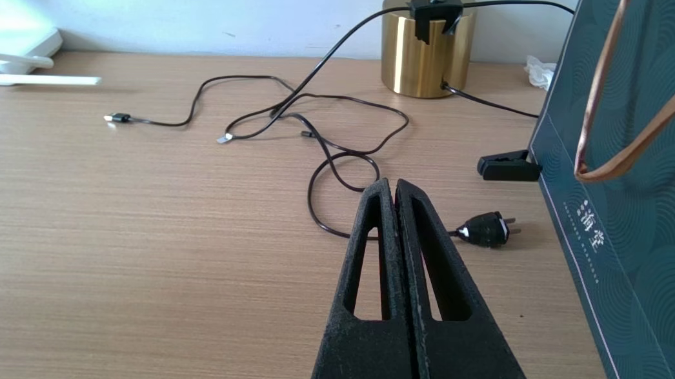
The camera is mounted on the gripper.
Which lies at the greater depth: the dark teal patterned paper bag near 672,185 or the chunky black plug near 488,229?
The chunky black plug, it's more distant.
